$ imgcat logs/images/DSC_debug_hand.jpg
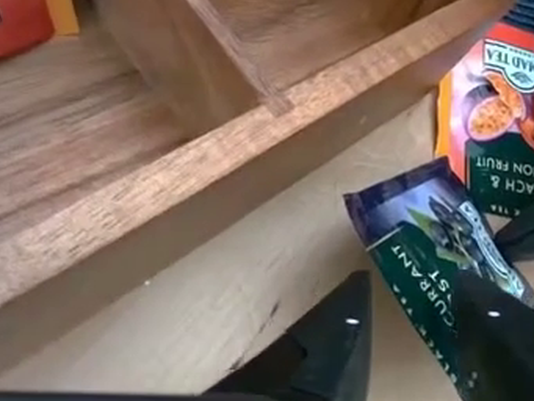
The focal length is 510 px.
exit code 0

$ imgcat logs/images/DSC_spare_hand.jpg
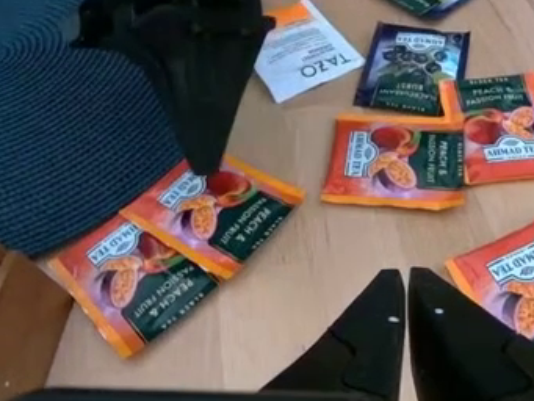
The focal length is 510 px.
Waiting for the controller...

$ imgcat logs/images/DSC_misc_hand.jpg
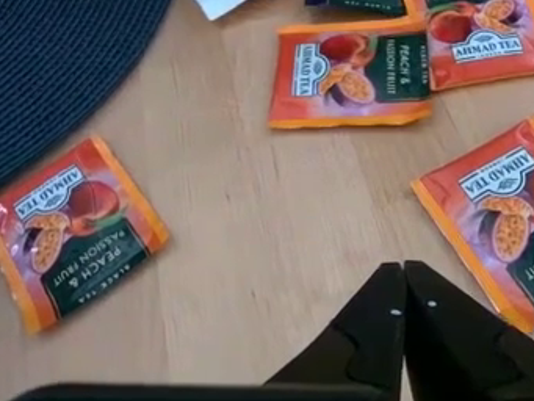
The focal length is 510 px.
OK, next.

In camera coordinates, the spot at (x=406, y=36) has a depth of 0.243 m.
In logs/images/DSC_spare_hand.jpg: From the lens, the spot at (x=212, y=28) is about 0.229 m away.
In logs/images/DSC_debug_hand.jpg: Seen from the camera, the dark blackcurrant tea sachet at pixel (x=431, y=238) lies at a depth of 0.126 m.
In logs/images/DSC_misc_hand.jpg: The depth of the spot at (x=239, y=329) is 0.199 m.
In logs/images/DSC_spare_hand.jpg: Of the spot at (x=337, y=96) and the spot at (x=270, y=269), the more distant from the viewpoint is the spot at (x=337, y=96).
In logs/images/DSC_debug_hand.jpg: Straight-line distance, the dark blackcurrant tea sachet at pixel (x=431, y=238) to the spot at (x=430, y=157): 0.043 m.
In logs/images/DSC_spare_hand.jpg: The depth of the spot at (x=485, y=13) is 0.341 m.
